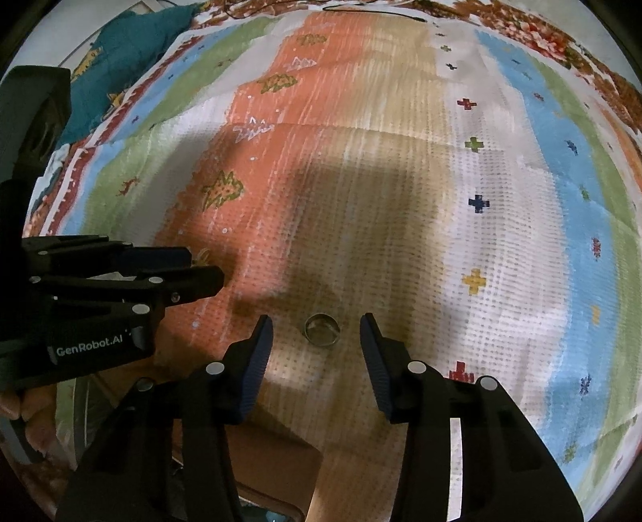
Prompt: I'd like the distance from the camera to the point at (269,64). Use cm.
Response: 23.4

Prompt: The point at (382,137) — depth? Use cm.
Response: 17.0

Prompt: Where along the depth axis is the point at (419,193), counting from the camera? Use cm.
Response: 15.2

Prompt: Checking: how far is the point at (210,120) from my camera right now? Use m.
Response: 0.206

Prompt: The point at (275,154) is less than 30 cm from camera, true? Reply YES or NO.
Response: YES

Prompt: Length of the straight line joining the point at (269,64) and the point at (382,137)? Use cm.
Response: 20.3

